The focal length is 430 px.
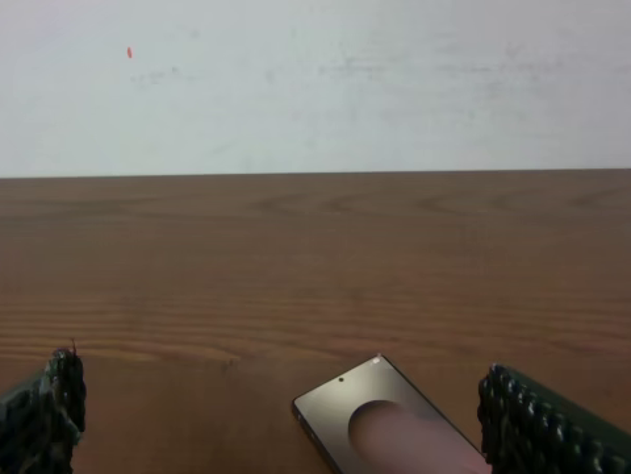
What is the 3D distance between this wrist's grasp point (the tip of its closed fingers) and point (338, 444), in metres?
0.18

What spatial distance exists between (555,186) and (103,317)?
1.881 feet

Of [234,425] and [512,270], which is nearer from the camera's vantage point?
[234,425]

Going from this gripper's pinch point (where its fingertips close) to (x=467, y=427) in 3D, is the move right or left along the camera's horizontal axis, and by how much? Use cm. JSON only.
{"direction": "right", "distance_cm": 10.3}

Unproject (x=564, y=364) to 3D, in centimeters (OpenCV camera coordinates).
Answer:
(18.3, 9.4, 32.4)

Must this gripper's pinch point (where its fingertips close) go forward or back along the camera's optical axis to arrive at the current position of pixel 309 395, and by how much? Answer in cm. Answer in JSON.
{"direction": "forward", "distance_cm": 18.7}

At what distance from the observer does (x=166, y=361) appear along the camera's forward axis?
313 millimetres

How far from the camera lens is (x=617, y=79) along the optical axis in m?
0.59

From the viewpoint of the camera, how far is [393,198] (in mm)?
551

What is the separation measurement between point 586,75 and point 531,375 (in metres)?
0.46

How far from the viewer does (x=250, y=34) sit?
0.52 meters

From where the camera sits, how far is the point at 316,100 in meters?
0.56

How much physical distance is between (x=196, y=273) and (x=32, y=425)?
0.34 meters

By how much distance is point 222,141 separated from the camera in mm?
581

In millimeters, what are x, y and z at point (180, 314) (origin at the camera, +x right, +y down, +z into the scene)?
(-115, 65, 357)

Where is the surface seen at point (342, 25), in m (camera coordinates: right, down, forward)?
(0.032, -0.257, 0.521)

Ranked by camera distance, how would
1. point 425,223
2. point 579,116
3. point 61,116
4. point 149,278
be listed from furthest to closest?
point 579,116
point 61,116
point 425,223
point 149,278

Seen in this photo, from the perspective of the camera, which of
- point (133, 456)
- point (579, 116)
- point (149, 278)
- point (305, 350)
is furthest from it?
point (579, 116)

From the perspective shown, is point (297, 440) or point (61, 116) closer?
point (297, 440)

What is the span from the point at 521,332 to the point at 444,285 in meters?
0.07

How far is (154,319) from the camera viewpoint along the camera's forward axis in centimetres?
35.2

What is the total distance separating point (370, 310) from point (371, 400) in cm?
10.1

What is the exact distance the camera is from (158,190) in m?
0.56

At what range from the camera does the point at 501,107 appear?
0.59 metres

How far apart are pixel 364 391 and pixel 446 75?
1.444 feet

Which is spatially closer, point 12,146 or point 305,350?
point 305,350

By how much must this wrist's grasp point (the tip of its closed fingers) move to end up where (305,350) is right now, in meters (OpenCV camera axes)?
(-0.002, 0.053, 0.232)
